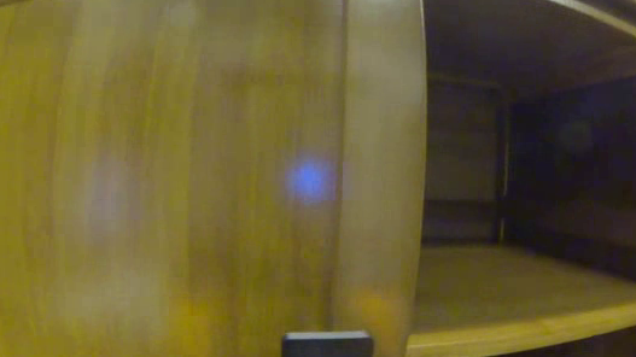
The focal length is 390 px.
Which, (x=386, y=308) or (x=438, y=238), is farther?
(x=438, y=238)

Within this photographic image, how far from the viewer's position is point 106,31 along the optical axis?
0.457 feet

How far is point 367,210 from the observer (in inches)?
5.93

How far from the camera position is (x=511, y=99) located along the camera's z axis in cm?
53.8

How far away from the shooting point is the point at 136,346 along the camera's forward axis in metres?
0.142

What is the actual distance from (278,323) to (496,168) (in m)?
0.506

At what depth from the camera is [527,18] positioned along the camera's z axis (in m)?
0.223

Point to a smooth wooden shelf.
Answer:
(521, 300)

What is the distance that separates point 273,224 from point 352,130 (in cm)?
5.2

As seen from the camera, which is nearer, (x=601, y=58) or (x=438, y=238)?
(x=601, y=58)

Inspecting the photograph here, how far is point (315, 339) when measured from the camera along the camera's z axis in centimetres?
13.2

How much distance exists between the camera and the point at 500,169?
1.810ft

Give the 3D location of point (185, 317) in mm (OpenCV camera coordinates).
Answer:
(-56, 65, 144)

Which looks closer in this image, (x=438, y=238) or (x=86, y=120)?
(x=86, y=120)

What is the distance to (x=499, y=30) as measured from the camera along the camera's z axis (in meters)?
0.264

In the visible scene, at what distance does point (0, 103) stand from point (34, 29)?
0.141ft

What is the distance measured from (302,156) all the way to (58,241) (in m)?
0.114

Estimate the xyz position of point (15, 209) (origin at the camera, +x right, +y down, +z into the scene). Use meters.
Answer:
(-0.137, 0.012, 0.135)
